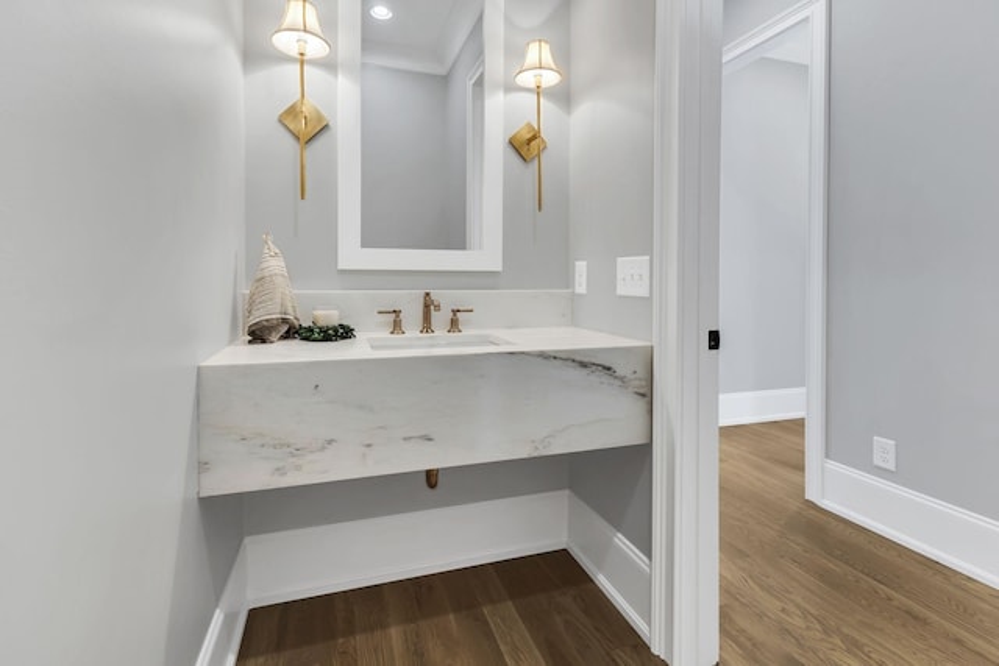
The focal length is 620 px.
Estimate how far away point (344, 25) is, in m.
1.922
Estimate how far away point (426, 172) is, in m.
2.051
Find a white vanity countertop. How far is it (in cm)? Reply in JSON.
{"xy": [367, 351], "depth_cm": 156.6}
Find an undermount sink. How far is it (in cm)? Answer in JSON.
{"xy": [436, 342], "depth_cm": 194.7}
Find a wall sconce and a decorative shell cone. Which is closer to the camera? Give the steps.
Wall sconce: at (537, 80), depth ≈ 209.5 cm
Decorative shell cone: at (270, 298), depth ≈ 167.1 cm
Compare the depths: 167.1 < 209.5
Closer: decorative shell cone
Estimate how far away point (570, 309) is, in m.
2.174
